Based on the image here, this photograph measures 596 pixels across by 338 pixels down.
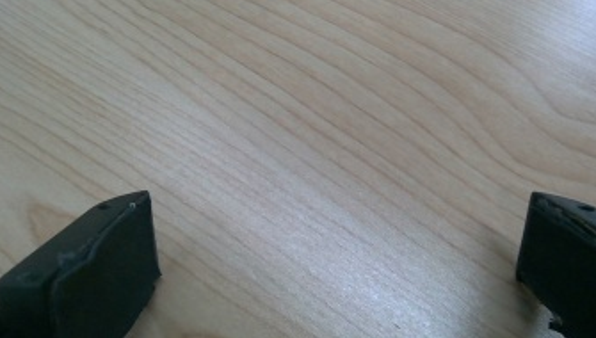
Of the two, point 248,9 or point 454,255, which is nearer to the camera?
point 454,255

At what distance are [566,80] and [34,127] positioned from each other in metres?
0.172

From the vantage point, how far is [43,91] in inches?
5.02

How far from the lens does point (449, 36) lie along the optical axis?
0.138 m

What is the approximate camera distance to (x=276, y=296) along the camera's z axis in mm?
95

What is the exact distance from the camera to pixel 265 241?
10.2 cm

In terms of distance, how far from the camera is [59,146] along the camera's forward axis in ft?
0.384

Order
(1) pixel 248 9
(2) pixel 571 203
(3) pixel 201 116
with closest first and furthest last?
(2) pixel 571 203 < (3) pixel 201 116 < (1) pixel 248 9

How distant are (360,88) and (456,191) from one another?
0.147 feet

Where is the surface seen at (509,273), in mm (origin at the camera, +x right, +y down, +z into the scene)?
(54, 27, 97)

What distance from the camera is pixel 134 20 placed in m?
0.144

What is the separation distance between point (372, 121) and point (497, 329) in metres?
0.066

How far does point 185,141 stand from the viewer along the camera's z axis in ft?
0.386

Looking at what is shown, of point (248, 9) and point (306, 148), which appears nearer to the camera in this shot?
point (306, 148)

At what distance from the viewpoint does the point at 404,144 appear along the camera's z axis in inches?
4.58

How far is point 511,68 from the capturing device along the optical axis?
131mm

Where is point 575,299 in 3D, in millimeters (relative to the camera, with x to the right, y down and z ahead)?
(51, 24, 69)

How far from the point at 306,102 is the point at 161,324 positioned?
3.00 inches

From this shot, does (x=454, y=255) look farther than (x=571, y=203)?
Yes

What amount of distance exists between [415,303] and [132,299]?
65mm

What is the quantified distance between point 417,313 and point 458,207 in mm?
32

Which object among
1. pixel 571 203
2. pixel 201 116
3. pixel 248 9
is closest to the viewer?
pixel 571 203

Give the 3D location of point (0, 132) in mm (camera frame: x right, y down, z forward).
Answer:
(-92, -11, 120)
